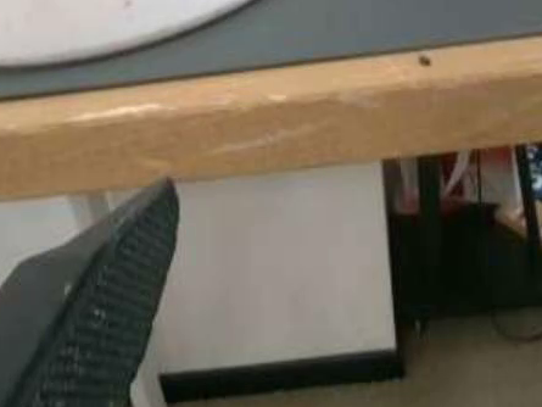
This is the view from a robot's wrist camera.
Input: Is the separation between the spot at pixel (x=502, y=226) and the camera under 320 centimetres? (Y/N)
Output: Y
Input: hey which is further back, the spot at pixel (x=397, y=401) or the spot at pixel (x=10, y=368)
Output: The spot at pixel (x=397, y=401)
Input: Looking at this photo, is the spot at pixel (x=402, y=278) farther from the camera than the spot at pixel (x=61, y=338)? (Y/N)
Output: Y
Input: Where along the depth axis is the spot at pixel (x=10, y=364), counting from the camera? [cm] Roughly is fine. Say it as you would aloud.
Output: Eight centimetres
Input: What's the depth of the spot at pixel (x=347, y=284) in this frame? [cm] Roughly is fine. Say it as you would aloud.
Output: One hundred nine centimetres
